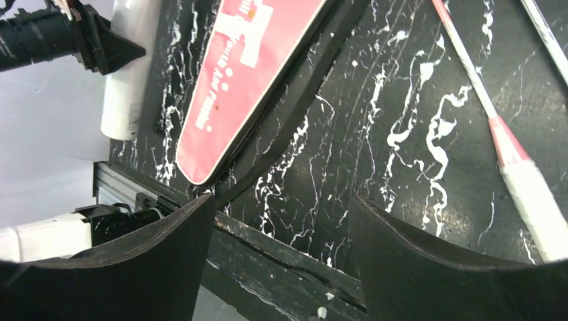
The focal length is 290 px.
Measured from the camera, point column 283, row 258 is 17 in away.
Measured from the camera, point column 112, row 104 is 20 in away.
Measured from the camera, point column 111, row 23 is 18 in away.
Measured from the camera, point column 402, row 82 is 12 in away.
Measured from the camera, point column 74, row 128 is 27 in away.
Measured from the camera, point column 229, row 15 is 17 in away.
